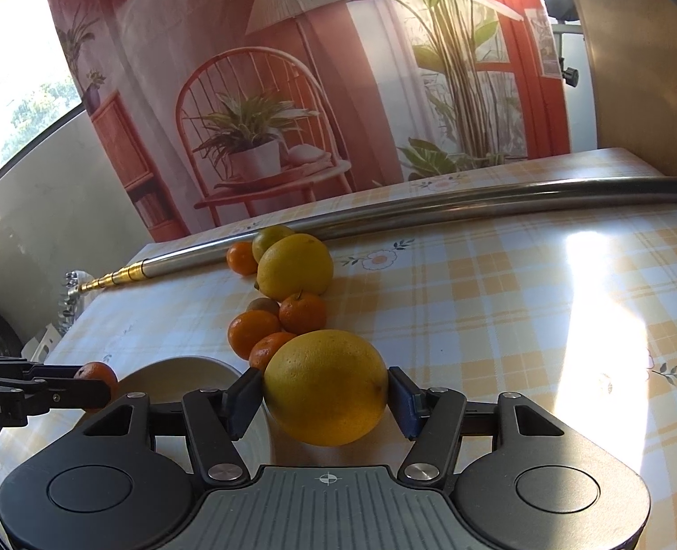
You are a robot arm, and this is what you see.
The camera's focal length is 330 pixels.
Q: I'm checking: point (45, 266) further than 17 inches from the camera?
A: yep
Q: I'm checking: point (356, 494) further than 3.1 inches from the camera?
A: nope
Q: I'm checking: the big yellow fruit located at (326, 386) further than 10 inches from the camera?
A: nope
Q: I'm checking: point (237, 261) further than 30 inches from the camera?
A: nope
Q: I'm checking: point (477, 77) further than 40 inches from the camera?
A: nope
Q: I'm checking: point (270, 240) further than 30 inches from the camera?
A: nope
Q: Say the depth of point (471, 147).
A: Roughly 24.5 inches from the viewpoint.
